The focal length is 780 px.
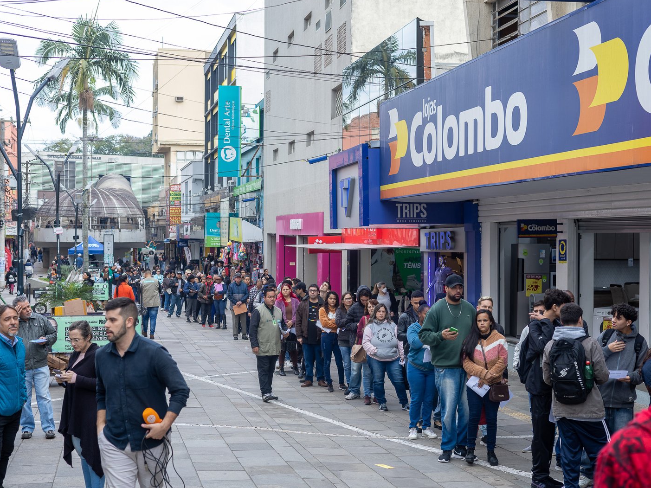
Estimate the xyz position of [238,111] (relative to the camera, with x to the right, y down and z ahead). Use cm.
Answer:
(-431, -661, 3849)

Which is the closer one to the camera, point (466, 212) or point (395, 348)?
point (395, 348)

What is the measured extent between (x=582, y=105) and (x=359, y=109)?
11770 millimetres

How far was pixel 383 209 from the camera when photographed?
15.6m

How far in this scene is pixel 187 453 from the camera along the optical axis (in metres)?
8.39

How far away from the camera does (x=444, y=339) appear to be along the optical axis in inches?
320

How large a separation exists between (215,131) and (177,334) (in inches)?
1147

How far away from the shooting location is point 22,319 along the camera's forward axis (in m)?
8.86

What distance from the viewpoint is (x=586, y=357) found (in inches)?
263

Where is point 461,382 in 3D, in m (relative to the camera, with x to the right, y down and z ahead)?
(1.44, 1.46, 8.24)

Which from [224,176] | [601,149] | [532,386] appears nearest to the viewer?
[532,386]

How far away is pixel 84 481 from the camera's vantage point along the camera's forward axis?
24.1ft

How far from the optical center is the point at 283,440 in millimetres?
9262

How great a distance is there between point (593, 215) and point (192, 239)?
46391 millimetres

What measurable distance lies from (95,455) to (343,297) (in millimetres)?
7621

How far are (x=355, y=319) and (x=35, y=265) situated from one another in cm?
6467

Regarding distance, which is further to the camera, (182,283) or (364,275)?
(182,283)

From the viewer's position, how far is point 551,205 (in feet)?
41.6

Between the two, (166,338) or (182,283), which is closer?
(166,338)

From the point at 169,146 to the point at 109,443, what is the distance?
71.0 m

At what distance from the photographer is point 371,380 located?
39.9ft

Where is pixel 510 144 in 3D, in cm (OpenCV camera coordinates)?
(259, -139, 1092)

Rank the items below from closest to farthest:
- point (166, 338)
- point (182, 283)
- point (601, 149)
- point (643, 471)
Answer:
point (643, 471) → point (601, 149) → point (166, 338) → point (182, 283)
